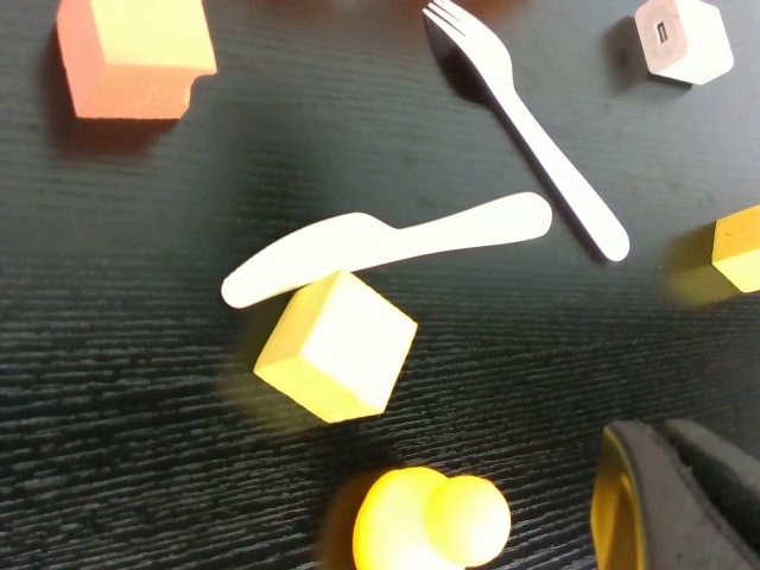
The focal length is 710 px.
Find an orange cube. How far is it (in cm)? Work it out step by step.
Position in the image: (135, 54)
Endpoints: (63, 59), (214, 59)
Size in the image = 214 - 63 = 151 px
Actual size: about 5.1 cm
Depth = focal length * actual size / size in the image = 710 * 5.1 / 151 = 24.0 cm
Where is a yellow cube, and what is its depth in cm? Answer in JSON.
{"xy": [334, 355], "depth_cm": 22.3}
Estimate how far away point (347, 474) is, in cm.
25.8
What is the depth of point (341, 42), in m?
0.32
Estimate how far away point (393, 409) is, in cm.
27.7
